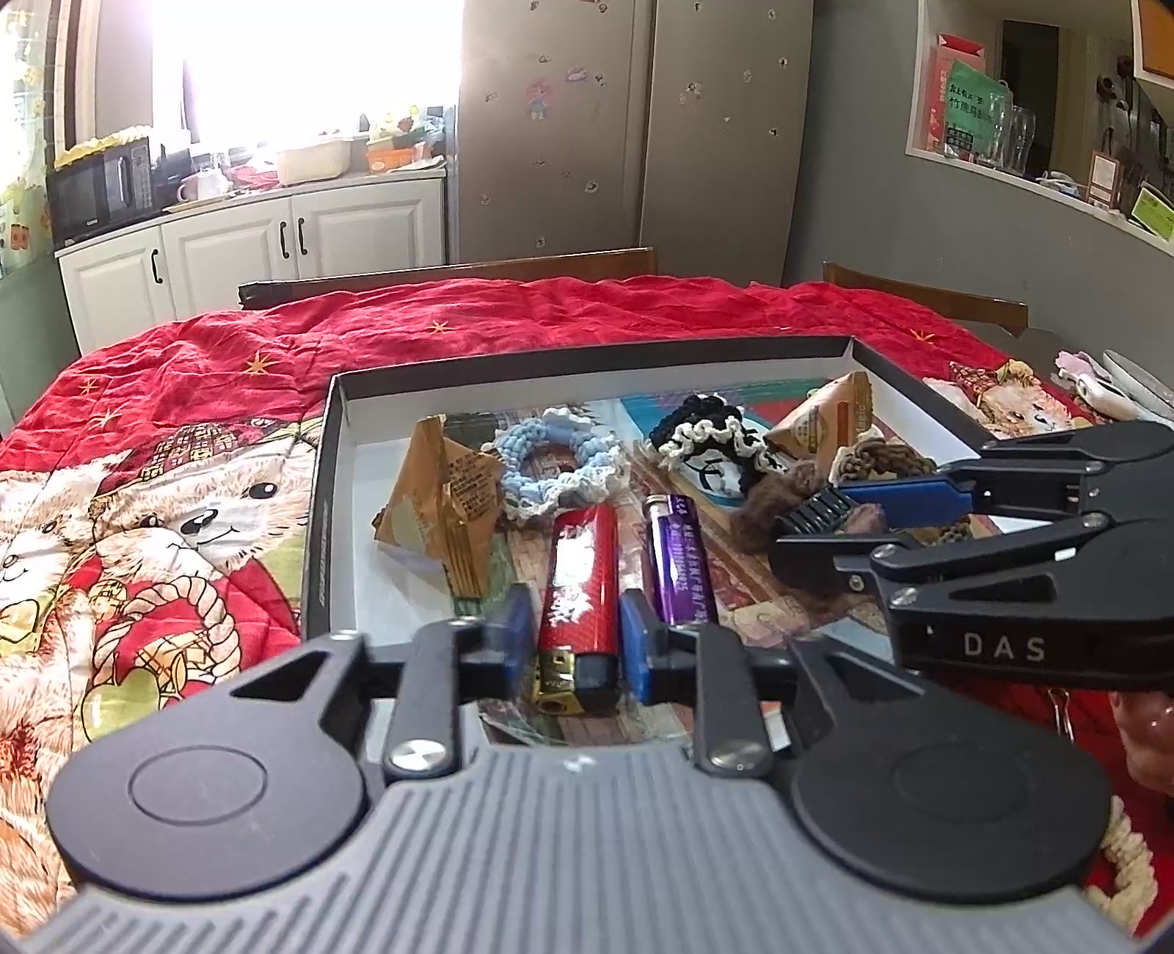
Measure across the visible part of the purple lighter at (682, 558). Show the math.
Physical size ≈ 2.0 cm
Edge pixels: (650, 562), (706, 556)
Size in the image = sqrt((706 - 650)^2 + (562 - 556)^2) = 56 px
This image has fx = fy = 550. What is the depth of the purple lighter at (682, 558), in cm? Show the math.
Depth = focal length * physical size / size in the image = 550 * 2.0 / 56 = 19.6 cm
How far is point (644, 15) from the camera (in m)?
0.947
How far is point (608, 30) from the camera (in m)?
0.956
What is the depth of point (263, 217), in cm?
127.5
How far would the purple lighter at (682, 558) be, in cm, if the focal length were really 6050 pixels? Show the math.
Depth = focal length * physical size / size in the image = 6050 * 2.0 / 56 = 216.1 cm
